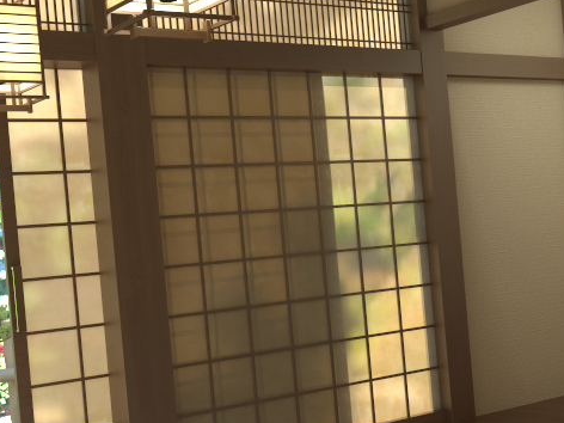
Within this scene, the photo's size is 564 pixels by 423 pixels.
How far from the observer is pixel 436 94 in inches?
248

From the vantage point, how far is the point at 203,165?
18.0 feet

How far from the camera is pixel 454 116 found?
647 centimetres

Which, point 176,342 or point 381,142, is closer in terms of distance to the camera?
point 176,342

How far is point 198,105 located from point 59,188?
84 cm

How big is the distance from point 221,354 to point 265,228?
711 millimetres

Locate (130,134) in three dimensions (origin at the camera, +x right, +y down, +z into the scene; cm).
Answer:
(-72, -37, 519)

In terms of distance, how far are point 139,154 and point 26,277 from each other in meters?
0.78

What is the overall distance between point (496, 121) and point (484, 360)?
4.96 ft

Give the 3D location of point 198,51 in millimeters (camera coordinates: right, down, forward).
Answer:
(-415, -805, 5437)

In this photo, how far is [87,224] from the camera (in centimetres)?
525

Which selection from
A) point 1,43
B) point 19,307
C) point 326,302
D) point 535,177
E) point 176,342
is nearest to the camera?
point 1,43

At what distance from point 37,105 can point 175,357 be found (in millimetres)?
1391

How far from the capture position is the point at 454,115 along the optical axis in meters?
6.47

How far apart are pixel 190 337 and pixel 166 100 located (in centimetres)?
120

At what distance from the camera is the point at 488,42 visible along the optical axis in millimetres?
6672

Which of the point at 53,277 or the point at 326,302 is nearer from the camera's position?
the point at 53,277

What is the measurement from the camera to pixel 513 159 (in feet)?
22.1

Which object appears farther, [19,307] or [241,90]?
[241,90]

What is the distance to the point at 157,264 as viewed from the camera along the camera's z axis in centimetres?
521

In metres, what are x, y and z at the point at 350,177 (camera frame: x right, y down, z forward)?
(0.39, -0.19, 6.02)

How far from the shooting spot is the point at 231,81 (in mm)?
5629

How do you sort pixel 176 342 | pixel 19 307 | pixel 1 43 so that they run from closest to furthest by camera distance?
pixel 1 43, pixel 19 307, pixel 176 342
